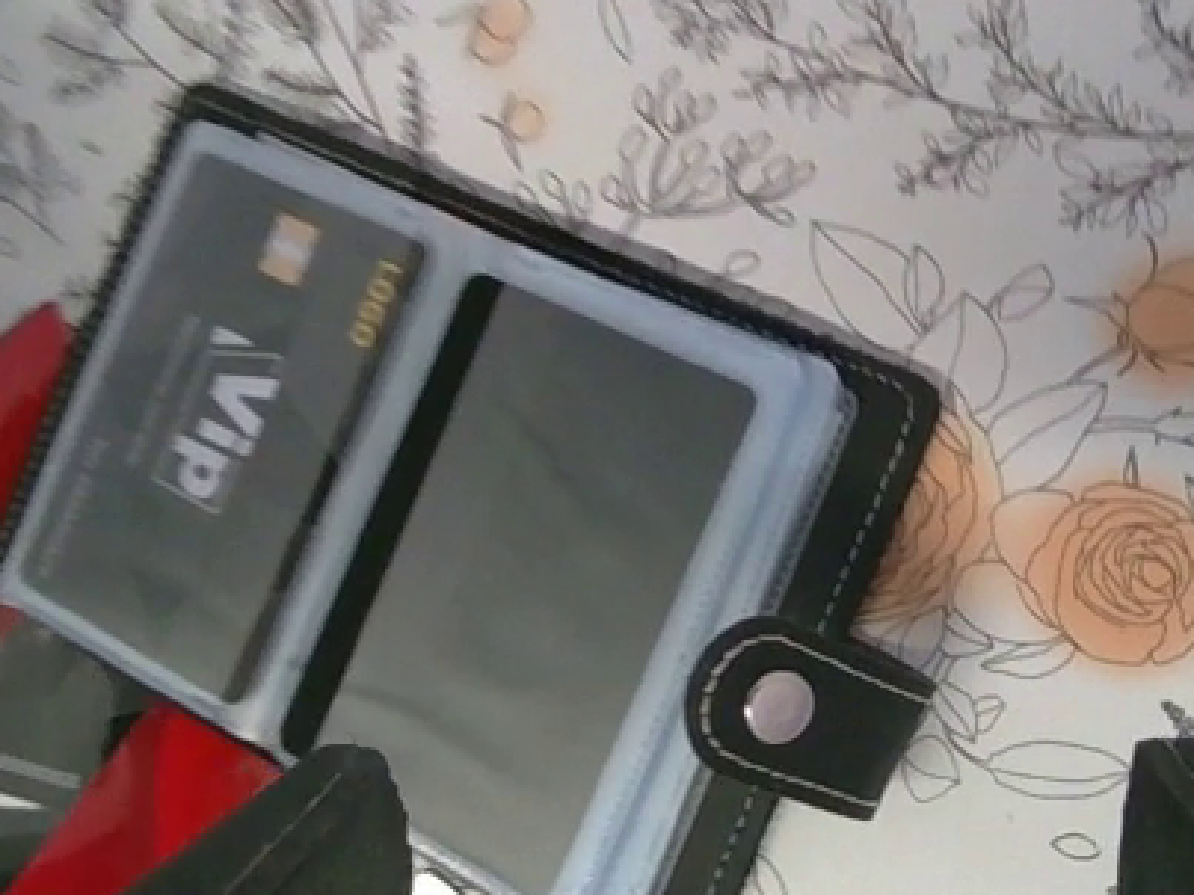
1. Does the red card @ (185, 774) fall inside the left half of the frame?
Yes.
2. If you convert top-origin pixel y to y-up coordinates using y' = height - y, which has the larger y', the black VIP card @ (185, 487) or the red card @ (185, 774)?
The black VIP card.
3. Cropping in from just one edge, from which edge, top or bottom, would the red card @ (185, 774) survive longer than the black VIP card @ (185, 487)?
Top.
